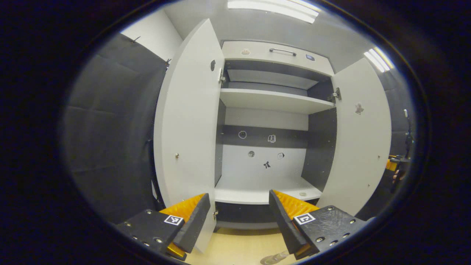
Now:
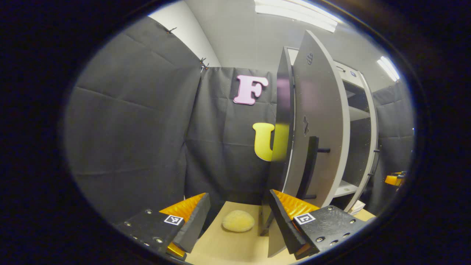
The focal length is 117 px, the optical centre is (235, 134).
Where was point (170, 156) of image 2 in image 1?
[136, 155]
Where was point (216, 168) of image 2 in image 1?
hidden
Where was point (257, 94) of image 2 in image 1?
hidden
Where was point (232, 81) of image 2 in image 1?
hidden
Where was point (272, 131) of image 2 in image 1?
hidden
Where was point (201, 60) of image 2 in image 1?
[167, 61]
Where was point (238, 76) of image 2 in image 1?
hidden
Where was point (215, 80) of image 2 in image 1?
hidden
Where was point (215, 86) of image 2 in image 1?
hidden
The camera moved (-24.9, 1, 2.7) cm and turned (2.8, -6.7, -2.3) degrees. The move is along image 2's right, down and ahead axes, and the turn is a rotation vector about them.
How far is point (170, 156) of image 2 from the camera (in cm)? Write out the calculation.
In image 1: (136, 155)
Lens distortion: too large to triangulate
Depth ≈ 69.7 cm
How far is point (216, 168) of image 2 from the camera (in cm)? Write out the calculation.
In image 1: hidden, so can't triangulate
Depth ≈ 85.3 cm
